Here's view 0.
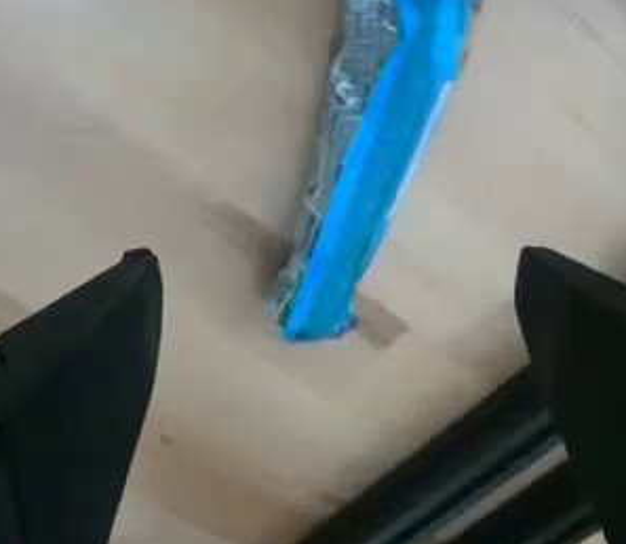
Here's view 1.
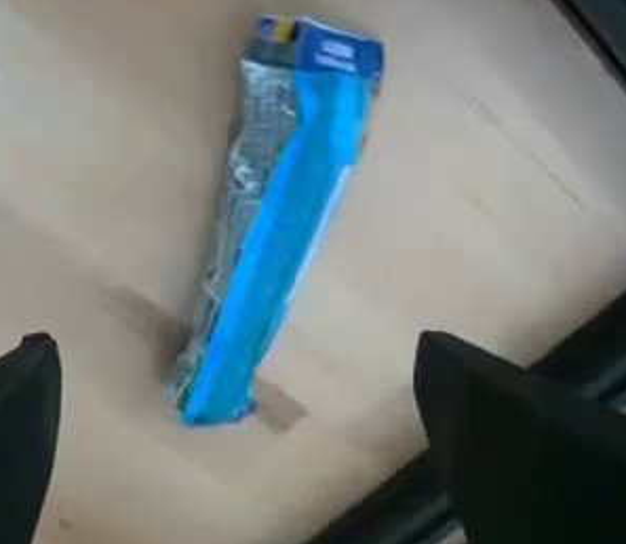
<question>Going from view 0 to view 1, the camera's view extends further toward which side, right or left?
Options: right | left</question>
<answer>right</answer>
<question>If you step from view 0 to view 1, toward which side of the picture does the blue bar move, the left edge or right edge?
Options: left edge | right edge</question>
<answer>left edge</answer>
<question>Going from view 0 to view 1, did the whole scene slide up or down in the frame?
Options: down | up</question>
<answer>down</answer>
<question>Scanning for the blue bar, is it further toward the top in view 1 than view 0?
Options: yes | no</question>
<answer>no</answer>
